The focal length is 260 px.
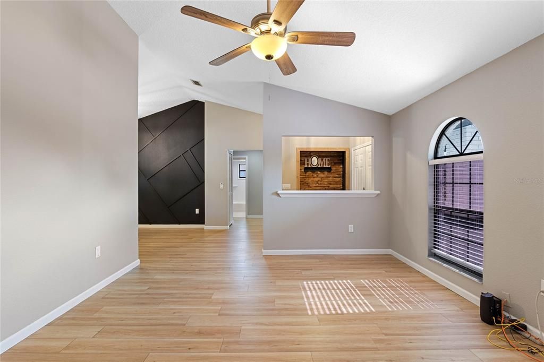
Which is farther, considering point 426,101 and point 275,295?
point 426,101

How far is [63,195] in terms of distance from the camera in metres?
2.35

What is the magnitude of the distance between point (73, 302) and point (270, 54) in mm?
2805

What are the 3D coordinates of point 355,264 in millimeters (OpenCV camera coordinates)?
(1176, 1176, 3711)

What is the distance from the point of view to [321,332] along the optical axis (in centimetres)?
204

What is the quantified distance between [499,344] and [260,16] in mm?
2923

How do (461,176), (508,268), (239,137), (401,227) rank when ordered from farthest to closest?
(239,137)
(401,227)
(461,176)
(508,268)

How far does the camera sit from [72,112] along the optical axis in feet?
8.09

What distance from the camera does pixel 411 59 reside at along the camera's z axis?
2.63 m

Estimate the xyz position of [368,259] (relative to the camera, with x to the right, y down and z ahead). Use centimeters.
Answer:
(144, 118, 395)

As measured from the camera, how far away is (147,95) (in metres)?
5.66

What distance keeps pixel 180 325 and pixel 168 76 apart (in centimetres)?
428

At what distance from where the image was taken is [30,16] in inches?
80.0

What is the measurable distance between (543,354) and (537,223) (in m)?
0.88

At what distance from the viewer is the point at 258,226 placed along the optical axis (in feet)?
23.1

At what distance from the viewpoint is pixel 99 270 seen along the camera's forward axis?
112 inches

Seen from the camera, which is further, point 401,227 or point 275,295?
point 401,227

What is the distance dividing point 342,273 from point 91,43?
3843 mm

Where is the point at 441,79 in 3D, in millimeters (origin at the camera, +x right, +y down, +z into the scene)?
(1797, -1075, 2805)

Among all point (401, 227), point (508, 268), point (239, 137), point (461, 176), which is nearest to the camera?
point (508, 268)

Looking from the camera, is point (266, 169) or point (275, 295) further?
point (266, 169)

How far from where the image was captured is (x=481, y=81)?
2.42m

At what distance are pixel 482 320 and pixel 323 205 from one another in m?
2.39
